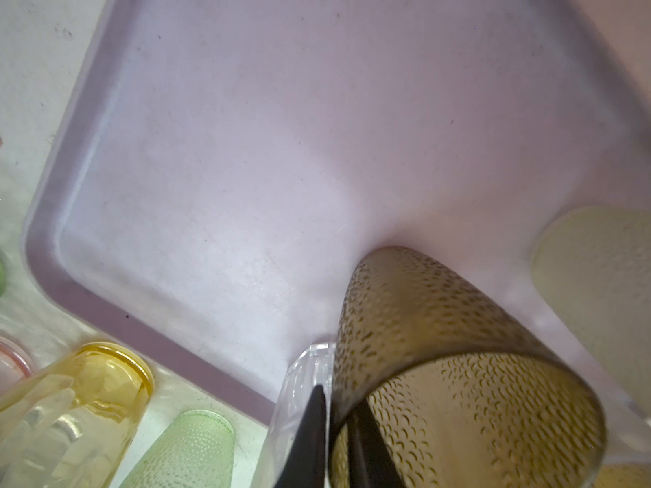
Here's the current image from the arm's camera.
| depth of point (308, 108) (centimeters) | 13.5 |
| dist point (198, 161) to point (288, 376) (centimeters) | 13.7 |
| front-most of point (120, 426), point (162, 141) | point (162, 141) |
